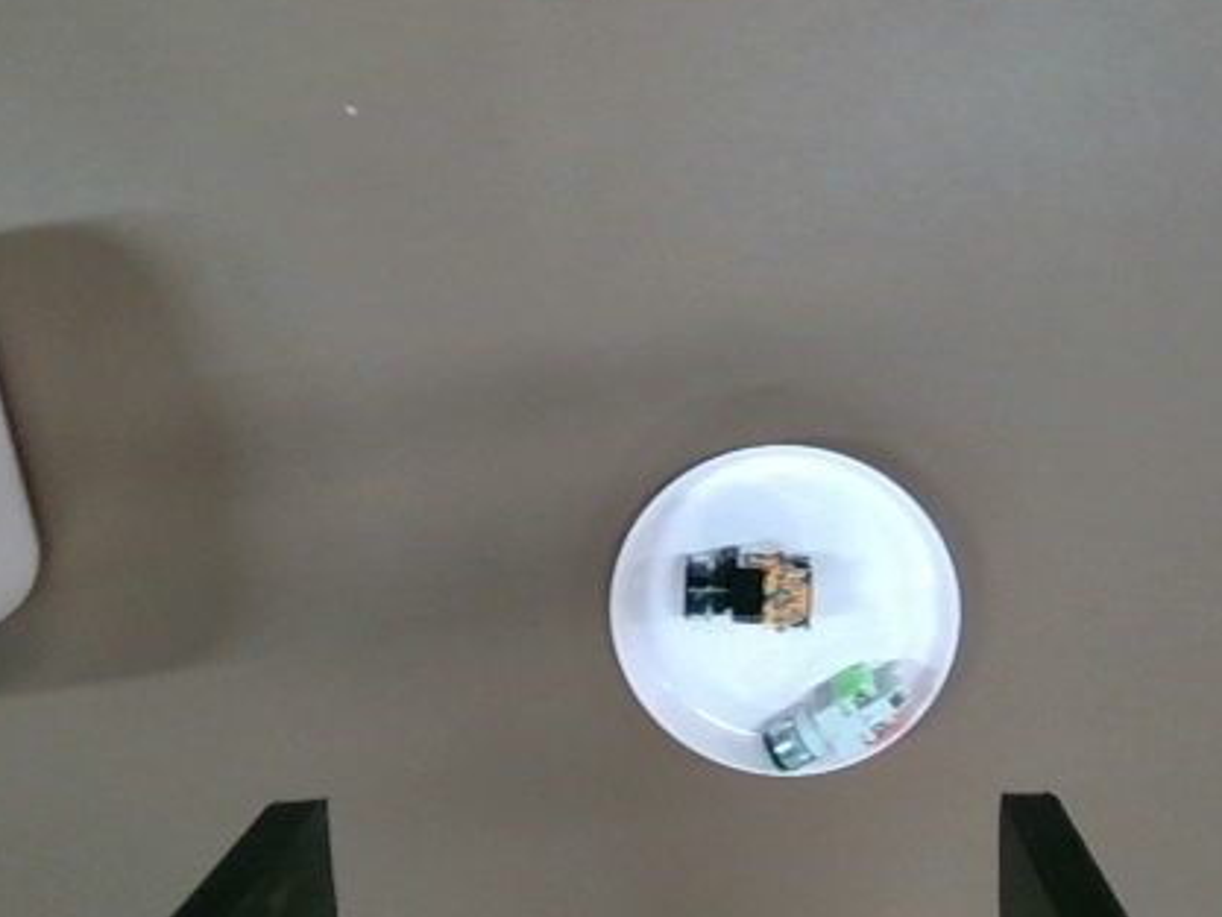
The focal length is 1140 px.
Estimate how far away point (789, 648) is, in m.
0.619
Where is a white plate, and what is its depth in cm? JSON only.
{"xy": [716, 678], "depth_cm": 62.4}
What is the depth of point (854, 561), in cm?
60.8
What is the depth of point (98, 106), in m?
0.596
